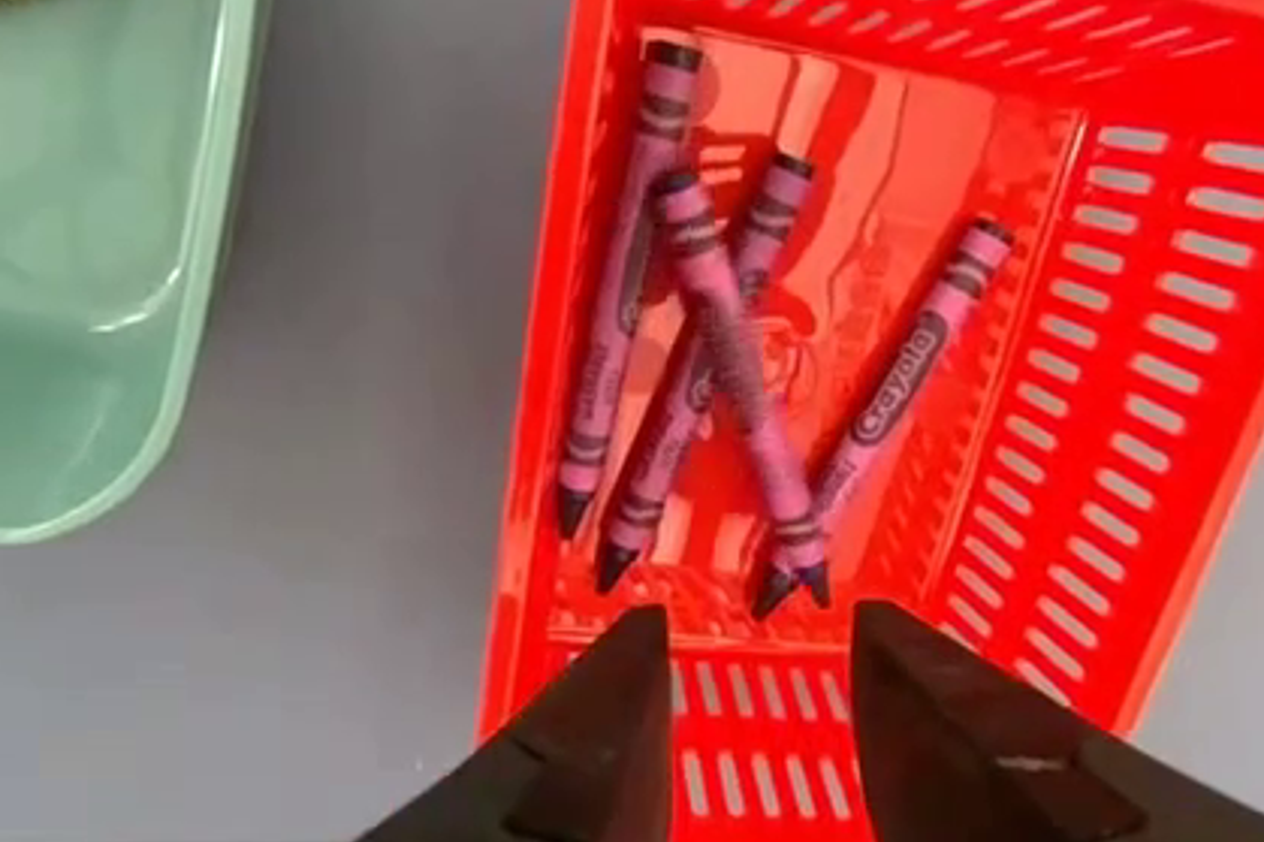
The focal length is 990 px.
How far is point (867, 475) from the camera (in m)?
0.204
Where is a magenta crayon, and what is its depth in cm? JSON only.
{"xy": [683, 209], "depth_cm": 16.7}
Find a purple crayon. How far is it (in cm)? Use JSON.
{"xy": [671, 58], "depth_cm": 15.6}
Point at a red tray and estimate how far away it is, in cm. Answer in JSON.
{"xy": [1144, 107], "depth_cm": 16.5}
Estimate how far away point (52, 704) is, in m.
0.198
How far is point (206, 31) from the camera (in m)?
0.153
